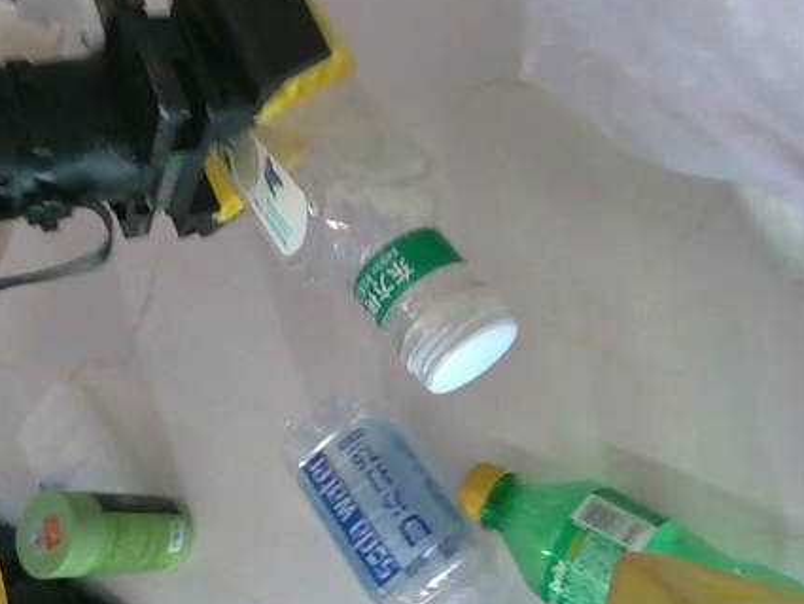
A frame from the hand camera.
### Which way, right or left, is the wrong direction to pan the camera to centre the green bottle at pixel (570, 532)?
Left

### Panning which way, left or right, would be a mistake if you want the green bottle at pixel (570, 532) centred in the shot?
Left

